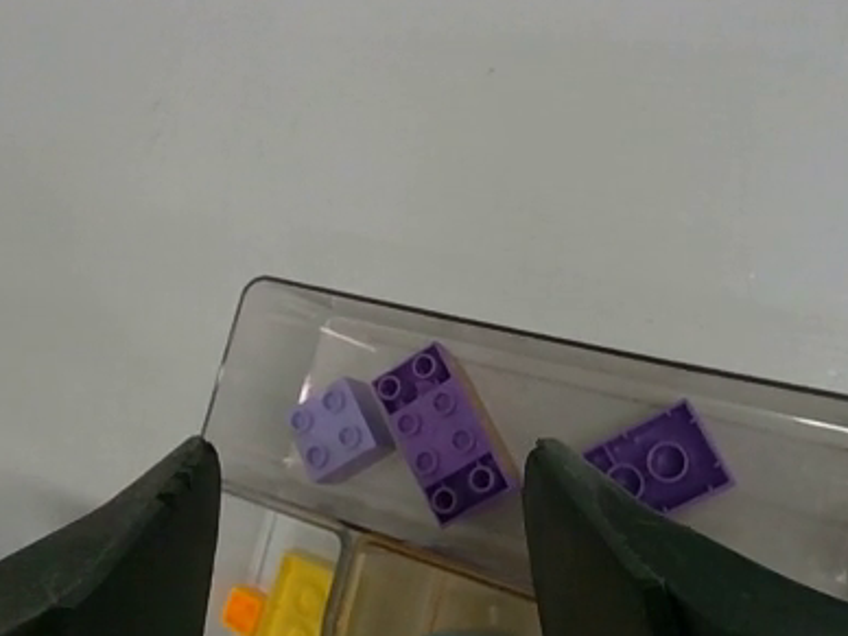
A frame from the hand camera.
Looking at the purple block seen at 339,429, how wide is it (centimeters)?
about 3.6 cm
